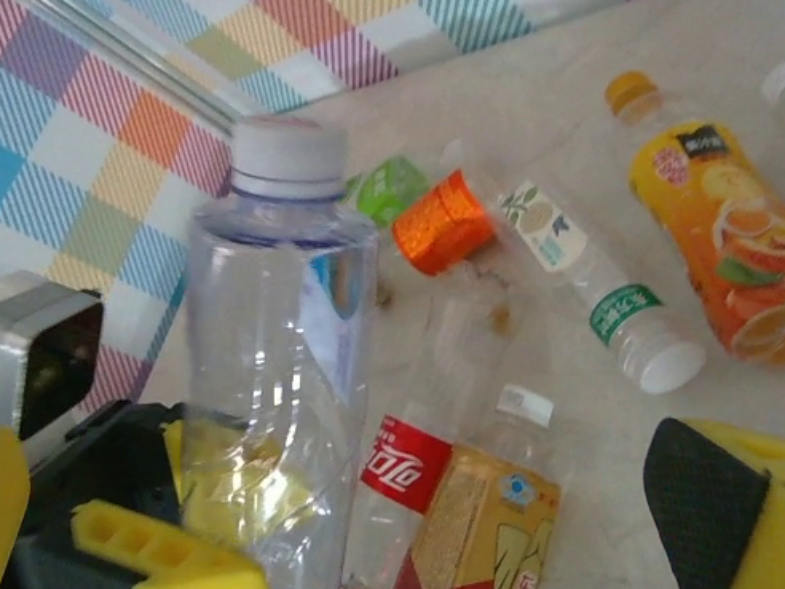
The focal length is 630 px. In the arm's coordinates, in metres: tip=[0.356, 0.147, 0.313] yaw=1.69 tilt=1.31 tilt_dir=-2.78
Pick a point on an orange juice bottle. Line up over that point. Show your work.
Orange juice bottle: pixel (733, 233)
Going straight down, the gripper lands: below the image
Offset right in the image ≈ 0.051 m
Offset up in the image ≈ 0.167 m
Image right, in the arm's axes = (cos(yaw), sin(yaw)) = (cos(1.69), sin(1.69)) = (-0.119, 0.993)
Image up, in the arm's axes = (-sin(yaw), cos(yaw)) = (-0.993, -0.119)
Move = offset right · image right + offset up · image up = 0.051 · (-0.119, 0.993) + 0.167 · (-0.993, -0.119) = (-0.172, 0.031) m
Goal = tip + move = (0.356, 0.147) + (-0.172, 0.031) = (0.184, 0.178) m
Distance to move = √((-0.172)² + 0.031²) = 0.175 m
Lined up before moving (within 0.02 m)? 0.175 ≥ 0.02, so no
